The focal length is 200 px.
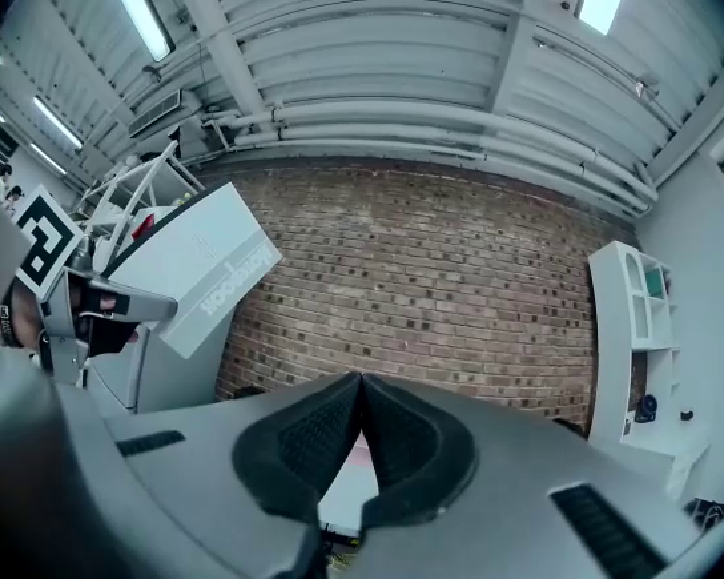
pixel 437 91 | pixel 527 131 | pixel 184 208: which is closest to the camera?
pixel 184 208

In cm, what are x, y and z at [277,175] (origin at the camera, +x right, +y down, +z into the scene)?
(-71.7, -95.7, 145.5)

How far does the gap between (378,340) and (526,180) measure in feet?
5.606

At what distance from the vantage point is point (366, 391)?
10.3 centimetres

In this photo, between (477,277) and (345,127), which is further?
(345,127)

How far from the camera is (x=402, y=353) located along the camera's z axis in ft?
3.255

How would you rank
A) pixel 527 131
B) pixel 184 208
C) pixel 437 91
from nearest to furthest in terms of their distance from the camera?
pixel 184 208
pixel 527 131
pixel 437 91

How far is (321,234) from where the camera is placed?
1231 millimetres

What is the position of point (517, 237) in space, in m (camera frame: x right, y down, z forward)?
(1.021, -0.324, 1.098)

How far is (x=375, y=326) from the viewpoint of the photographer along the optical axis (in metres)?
1.042

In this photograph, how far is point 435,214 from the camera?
47.10 inches

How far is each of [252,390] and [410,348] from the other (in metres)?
0.797

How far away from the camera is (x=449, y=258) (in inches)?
43.51

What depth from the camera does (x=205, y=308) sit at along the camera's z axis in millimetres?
214

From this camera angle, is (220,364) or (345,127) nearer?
(220,364)

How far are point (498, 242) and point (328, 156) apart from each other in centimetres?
146.5

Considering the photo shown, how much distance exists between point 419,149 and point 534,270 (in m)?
1.124

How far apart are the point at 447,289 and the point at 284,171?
1.566 meters

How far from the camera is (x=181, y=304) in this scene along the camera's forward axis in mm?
190

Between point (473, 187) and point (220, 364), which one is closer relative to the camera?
point (220, 364)

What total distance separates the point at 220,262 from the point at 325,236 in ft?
3.449

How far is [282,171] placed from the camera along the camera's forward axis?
4.799 ft

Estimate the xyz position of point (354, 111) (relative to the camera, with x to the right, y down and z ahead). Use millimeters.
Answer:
(-46, -1148, 1011)
